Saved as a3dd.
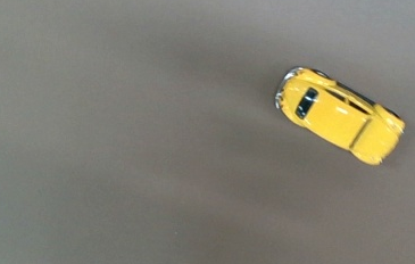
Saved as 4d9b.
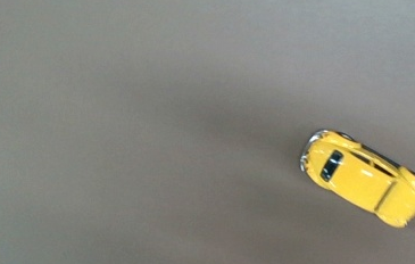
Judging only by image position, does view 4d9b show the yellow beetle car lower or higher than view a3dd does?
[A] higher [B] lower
[B] lower

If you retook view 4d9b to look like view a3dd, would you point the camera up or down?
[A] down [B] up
[A] down

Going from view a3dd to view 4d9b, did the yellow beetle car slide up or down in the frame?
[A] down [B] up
[A] down

